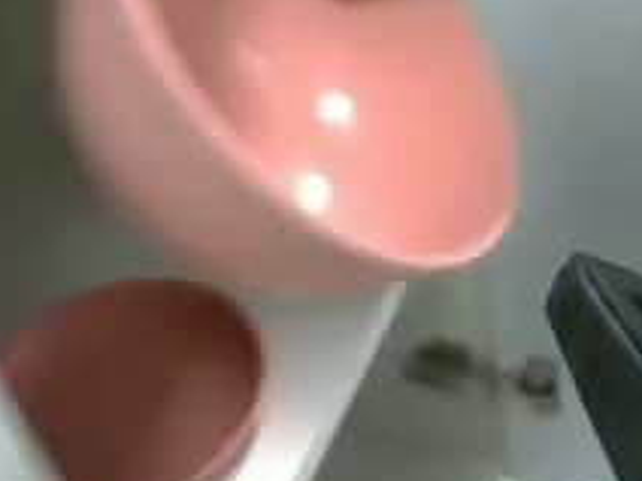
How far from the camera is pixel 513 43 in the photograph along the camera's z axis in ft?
1.923

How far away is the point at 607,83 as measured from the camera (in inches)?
23.00

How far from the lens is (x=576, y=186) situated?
0.625 m

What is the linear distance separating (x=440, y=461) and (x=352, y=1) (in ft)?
1.634

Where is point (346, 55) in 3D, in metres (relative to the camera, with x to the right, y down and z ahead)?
(0.008, -0.066, 0.379)

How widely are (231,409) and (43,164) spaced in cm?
32.5

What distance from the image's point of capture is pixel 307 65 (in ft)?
1.240

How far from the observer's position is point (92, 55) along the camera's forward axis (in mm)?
269

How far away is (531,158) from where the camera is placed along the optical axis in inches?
24.55

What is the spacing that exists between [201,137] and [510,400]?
52.2 cm

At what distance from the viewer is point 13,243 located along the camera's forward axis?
0.676m

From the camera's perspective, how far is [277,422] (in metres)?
0.499

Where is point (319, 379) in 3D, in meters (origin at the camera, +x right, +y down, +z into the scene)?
(-0.001, 0.073, 0.521)

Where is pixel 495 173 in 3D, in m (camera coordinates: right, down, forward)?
(0.056, -0.021, 0.352)

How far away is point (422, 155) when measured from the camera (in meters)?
0.368
